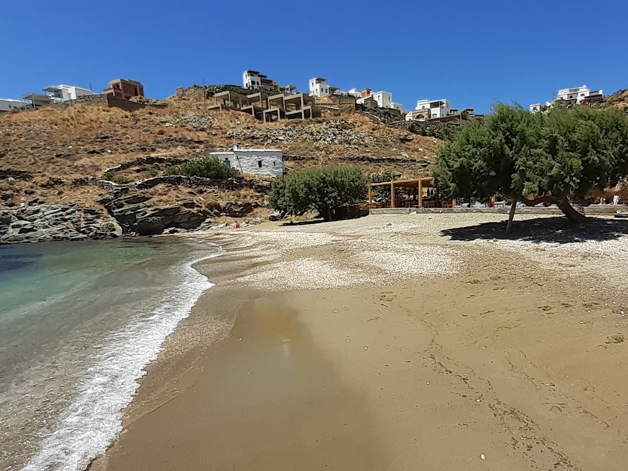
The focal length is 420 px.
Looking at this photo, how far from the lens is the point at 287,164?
173 ft

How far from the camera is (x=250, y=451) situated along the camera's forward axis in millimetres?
4178

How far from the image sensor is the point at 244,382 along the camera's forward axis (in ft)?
19.1

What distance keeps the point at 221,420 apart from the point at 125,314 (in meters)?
6.40

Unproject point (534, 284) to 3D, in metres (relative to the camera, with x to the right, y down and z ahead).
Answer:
(4.69, 1.04, 8.32)

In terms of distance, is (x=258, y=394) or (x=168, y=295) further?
(x=168, y=295)

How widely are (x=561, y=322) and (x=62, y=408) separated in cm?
702

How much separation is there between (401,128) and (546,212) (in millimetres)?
53326

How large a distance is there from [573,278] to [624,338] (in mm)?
3619

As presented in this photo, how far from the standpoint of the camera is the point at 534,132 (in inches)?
552

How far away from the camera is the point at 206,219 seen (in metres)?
40.6

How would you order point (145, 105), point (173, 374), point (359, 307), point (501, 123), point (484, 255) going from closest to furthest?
point (173, 374) < point (359, 307) < point (484, 255) < point (501, 123) < point (145, 105)

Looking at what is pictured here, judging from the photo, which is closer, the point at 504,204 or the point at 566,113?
the point at 566,113

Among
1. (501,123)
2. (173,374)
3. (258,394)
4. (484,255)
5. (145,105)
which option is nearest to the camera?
(258,394)

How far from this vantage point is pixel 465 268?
10.7 m

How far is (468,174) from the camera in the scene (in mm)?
15335

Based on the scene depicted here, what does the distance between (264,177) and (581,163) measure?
37758 millimetres

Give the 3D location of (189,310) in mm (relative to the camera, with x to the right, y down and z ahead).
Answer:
(-2777, 1711, 10173)

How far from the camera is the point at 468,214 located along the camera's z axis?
77.0ft

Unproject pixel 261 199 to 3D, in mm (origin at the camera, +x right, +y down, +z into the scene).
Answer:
(-5024, -3607, 43602)

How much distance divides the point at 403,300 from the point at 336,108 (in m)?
74.6

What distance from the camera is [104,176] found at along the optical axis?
4692 centimetres

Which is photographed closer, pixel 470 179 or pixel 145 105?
pixel 470 179
